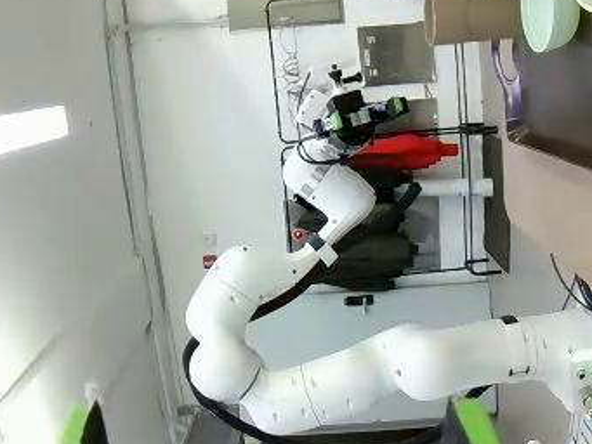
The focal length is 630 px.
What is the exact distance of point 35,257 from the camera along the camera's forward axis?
112.70 inches

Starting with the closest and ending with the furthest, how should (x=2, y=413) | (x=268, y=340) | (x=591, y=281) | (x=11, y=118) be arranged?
(x=591, y=281) → (x=2, y=413) → (x=11, y=118) → (x=268, y=340)

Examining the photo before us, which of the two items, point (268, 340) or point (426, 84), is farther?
point (268, 340)

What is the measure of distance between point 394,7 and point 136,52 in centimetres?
186.7

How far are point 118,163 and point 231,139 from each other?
0.82 m

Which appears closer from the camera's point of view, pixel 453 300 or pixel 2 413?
pixel 2 413

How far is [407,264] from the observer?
13.928ft

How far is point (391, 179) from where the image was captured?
4184mm

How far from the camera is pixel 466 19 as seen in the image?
2.694ft

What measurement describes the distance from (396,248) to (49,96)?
240.8cm

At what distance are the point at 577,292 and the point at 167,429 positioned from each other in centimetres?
408.8

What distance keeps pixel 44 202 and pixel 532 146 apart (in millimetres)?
2676

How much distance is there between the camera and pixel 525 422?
11.851 ft

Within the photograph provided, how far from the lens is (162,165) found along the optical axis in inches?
176.83

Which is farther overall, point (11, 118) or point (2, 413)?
point (11, 118)

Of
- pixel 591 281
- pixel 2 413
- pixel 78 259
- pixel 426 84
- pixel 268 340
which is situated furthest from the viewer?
pixel 268 340

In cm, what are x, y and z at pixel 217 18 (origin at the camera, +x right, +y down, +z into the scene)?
(-54.1, -144.1, 426.7)

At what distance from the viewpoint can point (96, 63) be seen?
382.9 cm

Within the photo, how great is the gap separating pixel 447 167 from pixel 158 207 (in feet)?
6.88

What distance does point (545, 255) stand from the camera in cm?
314.6

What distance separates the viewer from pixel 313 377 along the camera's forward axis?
3.301ft

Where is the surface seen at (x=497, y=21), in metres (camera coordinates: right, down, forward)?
(0.284, -0.281, 0.824)

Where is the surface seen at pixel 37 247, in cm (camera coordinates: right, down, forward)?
(-125.9, 11.9, 289.5)
